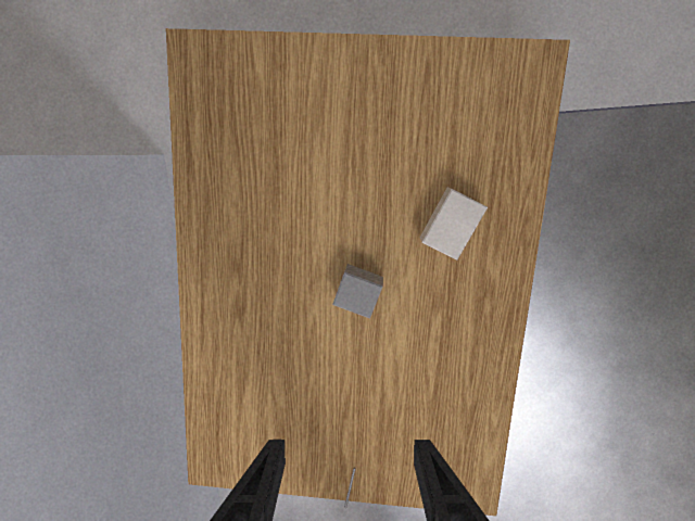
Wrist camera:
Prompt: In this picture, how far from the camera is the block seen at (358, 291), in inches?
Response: 16.1 inches

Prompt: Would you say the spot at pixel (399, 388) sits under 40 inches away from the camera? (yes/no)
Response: Yes

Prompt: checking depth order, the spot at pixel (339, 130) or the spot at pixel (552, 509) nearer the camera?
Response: The spot at pixel (339, 130)

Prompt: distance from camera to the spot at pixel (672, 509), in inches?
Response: 18.7 inches

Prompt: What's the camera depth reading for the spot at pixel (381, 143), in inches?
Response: 16.1 inches

